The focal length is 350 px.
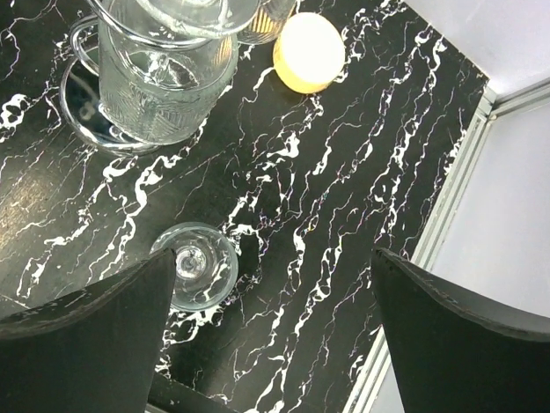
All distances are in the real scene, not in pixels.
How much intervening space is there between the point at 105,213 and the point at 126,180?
4.8 cm

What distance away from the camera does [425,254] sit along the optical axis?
56.1 centimetres

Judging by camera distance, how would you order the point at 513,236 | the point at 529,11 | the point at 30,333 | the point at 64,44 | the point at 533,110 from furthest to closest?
the point at 533,110, the point at 529,11, the point at 513,236, the point at 64,44, the point at 30,333

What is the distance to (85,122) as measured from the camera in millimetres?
427

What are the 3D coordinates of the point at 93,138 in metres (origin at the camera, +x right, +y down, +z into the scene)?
(-0.226, -0.084, 0.429)

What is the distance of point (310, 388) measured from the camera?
1.558ft

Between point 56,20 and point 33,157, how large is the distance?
0.581 ft

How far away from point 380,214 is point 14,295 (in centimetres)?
49.4

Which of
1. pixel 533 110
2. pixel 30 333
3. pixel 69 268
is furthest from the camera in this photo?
pixel 533 110

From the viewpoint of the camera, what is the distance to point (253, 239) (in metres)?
0.476

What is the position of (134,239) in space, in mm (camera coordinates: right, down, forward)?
(-176, 41, 431)

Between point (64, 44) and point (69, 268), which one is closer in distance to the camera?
point (69, 268)

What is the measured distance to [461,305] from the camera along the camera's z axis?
8.2 centimetres

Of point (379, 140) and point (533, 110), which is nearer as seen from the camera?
point (379, 140)

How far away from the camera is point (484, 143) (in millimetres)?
643

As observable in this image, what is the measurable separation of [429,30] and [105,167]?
59.2 centimetres

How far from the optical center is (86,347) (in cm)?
7.8

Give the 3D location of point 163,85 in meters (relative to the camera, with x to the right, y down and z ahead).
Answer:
(-0.055, -0.059, 0.170)

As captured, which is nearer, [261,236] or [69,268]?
[69,268]

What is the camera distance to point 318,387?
0.479 meters

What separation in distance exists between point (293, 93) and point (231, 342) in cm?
36.5

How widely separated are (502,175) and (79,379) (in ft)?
2.177

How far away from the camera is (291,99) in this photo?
51.9cm
